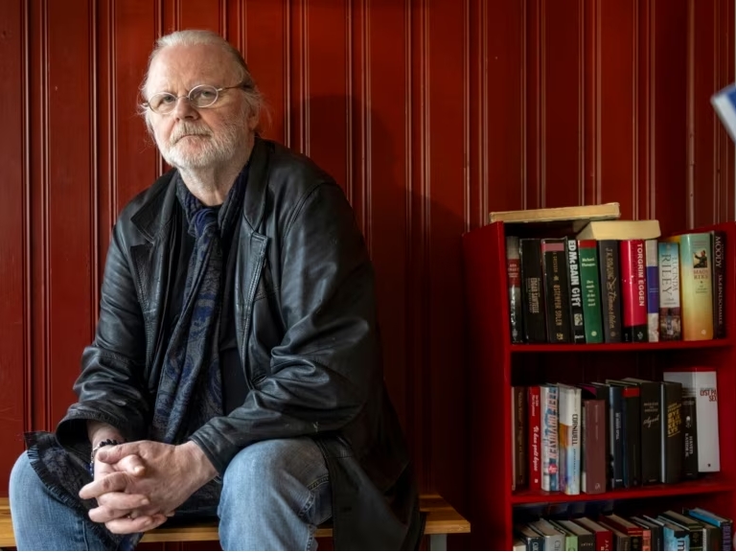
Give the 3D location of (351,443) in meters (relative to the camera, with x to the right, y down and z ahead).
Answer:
(-0.03, 0.34, 1.51)

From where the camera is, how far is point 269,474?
4.39 ft

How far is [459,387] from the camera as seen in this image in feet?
6.79

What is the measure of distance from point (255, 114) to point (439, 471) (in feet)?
3.48

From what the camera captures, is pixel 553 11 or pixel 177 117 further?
pixel 553 11

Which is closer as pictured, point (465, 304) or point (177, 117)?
point (177, 117)

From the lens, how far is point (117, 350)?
1.70 m

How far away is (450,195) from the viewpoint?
2.07 m

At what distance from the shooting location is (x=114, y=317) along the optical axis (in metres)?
1.73

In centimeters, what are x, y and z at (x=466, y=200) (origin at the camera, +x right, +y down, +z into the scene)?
(27, -21, 207)

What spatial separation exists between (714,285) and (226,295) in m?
1.16

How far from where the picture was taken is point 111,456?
4.55 feet

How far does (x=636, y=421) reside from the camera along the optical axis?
1.77 m

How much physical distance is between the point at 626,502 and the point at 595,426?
17.2 inches

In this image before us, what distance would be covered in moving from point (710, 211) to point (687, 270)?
41 cm

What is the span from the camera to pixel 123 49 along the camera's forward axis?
200 cm

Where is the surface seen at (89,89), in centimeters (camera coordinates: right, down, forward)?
(-73, -49, 199)

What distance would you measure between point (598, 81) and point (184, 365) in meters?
1.36

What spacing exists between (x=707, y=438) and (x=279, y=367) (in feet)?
3.58

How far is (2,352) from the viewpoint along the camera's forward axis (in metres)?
1.96

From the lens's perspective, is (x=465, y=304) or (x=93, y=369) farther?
(x=465, y=304)
